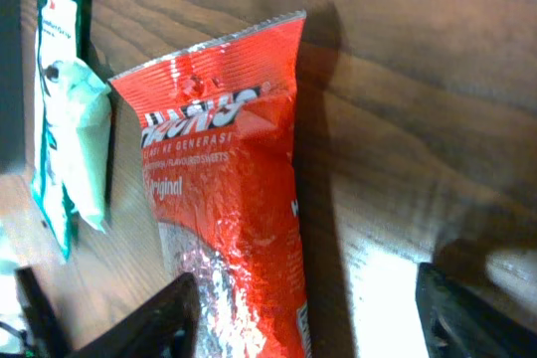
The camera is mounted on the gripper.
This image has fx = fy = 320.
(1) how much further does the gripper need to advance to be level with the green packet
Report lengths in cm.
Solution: 16.5
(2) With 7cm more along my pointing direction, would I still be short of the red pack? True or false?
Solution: False.
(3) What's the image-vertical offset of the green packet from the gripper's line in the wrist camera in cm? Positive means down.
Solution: -3.2
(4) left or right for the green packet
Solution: left
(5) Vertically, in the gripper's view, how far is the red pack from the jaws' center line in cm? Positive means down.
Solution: -4.8
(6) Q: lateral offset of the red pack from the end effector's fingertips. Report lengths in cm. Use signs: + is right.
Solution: -3.5
